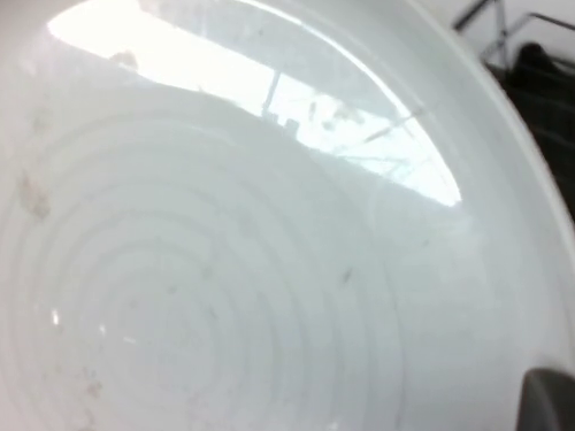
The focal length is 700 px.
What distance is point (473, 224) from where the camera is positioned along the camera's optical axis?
123mm

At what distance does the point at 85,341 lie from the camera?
0.518 ft

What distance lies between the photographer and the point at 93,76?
15.5 cm

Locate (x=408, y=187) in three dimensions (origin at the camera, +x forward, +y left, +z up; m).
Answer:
(0.128, -0.022, 0.005)

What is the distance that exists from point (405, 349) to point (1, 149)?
10.0 cm

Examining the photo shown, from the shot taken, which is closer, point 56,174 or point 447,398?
point 447,398

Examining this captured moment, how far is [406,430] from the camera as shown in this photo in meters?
0.13

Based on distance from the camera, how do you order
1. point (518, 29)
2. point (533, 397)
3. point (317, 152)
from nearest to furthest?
point (533, 397)
point (317, 152)
point (518, 29)

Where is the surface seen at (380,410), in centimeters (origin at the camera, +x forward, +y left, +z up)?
(13.1, -1.7, -3.7)

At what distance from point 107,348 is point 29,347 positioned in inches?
0.84

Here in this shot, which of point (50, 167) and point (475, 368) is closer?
point (475, 368)

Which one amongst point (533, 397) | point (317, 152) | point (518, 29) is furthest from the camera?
point (518, 29)

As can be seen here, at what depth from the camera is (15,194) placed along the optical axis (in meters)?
0.16

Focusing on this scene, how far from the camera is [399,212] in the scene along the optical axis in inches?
5.07

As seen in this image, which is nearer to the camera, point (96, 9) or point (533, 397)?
point (533, 397)

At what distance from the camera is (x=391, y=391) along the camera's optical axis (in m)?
0.13

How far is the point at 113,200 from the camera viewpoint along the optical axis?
0.507 ft

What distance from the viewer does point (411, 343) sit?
128 mm

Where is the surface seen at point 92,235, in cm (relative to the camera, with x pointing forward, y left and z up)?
(15.7, 4.3, -0.4)

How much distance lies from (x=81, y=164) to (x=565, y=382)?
0.355 feet

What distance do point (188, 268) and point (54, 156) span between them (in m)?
0.04
